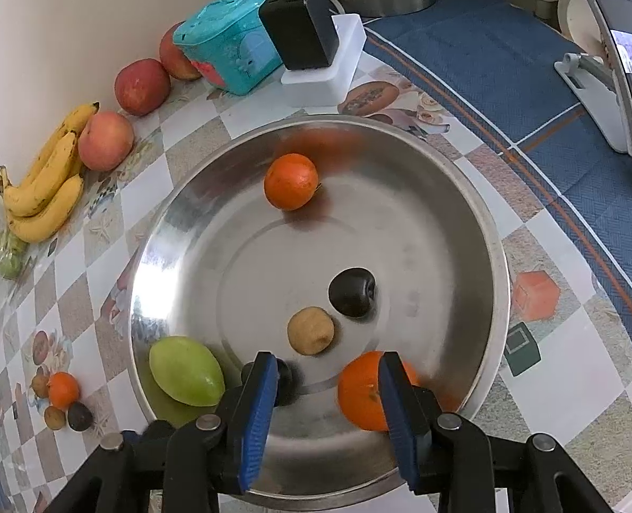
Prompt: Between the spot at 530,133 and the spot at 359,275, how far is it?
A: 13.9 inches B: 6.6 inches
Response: B

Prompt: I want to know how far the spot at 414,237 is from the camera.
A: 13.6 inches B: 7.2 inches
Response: B

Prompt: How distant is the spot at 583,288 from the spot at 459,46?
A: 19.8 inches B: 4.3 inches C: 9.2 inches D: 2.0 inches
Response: C

